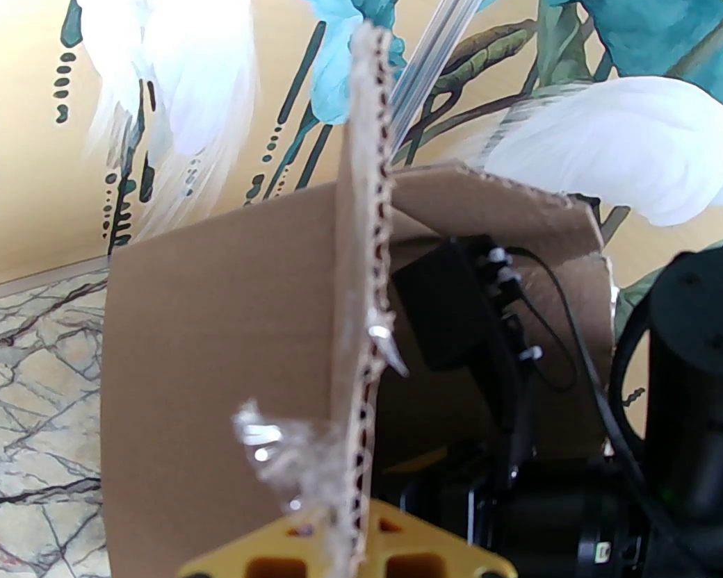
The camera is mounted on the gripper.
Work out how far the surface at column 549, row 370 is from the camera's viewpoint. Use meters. 0.21
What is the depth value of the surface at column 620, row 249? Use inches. 21
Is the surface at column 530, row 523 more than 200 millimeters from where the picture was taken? No.
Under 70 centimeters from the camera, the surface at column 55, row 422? Yes.
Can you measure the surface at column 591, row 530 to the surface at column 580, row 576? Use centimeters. 2
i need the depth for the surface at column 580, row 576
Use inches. 5
